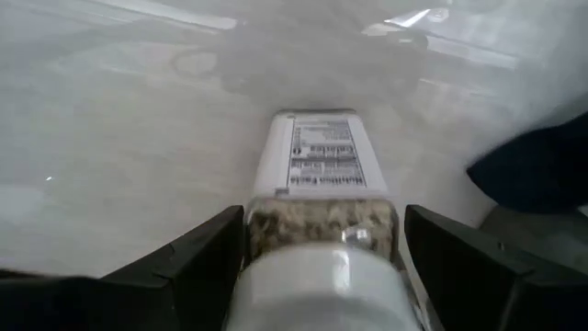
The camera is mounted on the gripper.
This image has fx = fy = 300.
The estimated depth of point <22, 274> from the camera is 21 centimetres.
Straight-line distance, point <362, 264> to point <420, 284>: 15 centimetres.
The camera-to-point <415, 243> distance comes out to 10 centimetres.
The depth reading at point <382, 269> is 7 centimetres.
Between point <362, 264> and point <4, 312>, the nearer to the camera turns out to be point <4, 312>.
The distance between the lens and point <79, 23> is 13 centimetres.
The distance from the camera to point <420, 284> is 19 centimetres.
